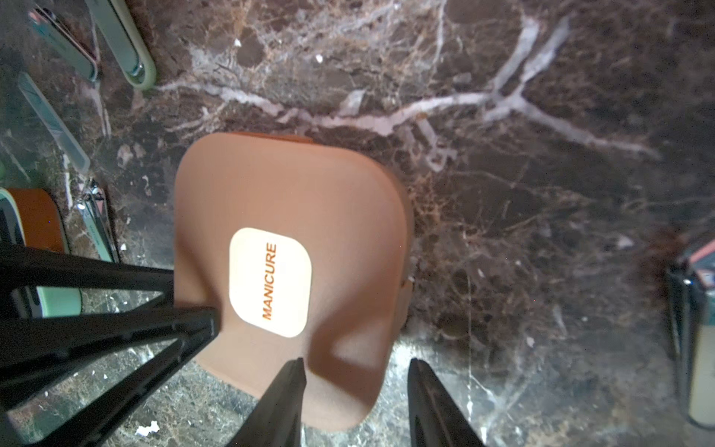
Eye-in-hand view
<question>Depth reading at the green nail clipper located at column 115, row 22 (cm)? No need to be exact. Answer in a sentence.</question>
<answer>The green nail clipper located at column 115, row 22 sits 14 centimetres from the camera.</answer>
